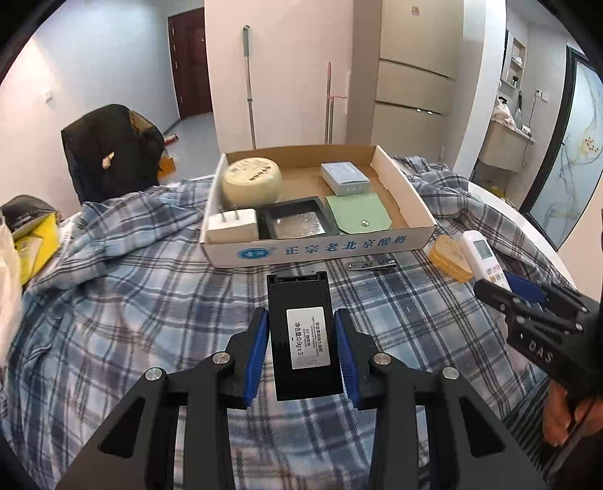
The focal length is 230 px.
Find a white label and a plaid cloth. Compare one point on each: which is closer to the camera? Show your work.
White label: pixel (308, 344), depth ≈ 10.8 cm
Plaid cloth: pixel (124, 300), depth ≈ 17.7 cm
Comparison: 10.8 < 17.7
Closer: white label
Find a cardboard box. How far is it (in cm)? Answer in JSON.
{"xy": [334, 247], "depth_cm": 21.8}
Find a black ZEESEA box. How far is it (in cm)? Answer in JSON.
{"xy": [300, 310], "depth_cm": 11.6}
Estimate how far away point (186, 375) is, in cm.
6.9
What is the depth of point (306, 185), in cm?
31.6
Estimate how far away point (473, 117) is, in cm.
105.0
